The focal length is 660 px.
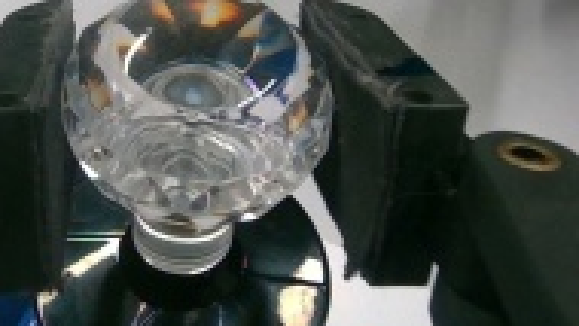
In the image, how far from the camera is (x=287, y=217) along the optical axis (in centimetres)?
12.8

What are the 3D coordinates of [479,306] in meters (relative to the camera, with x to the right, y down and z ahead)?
(0.020, 0.015, 0.079)

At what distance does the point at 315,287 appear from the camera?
12.1cm

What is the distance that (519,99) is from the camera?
31.6 cm

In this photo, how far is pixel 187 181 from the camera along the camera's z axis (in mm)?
86

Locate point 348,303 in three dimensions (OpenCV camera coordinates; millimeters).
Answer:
(19, 48, 242)

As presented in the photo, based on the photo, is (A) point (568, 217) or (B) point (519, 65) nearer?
(A) point (568, 217)

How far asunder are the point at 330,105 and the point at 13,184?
0.046m

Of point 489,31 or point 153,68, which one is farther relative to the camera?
point 489,31

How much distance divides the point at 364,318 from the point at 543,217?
0.567 feet

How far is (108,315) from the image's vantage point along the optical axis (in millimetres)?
109

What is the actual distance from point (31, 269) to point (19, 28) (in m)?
0.038

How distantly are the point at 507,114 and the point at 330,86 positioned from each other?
226 millimetres

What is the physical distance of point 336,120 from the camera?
0.331 feet

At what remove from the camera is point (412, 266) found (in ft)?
0.313

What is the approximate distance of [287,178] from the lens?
0.297 feet

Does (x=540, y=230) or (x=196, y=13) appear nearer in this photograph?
(x=540, y=230)

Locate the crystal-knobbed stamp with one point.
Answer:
(196, 105)
